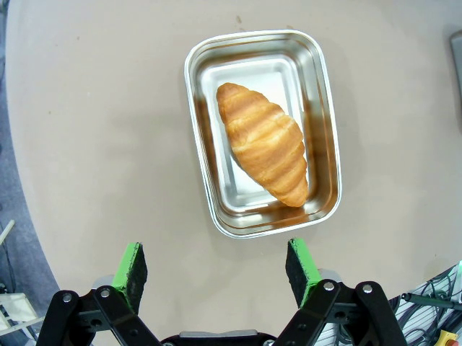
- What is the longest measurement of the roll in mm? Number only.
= 136
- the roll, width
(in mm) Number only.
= 70
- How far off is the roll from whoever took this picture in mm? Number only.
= 249
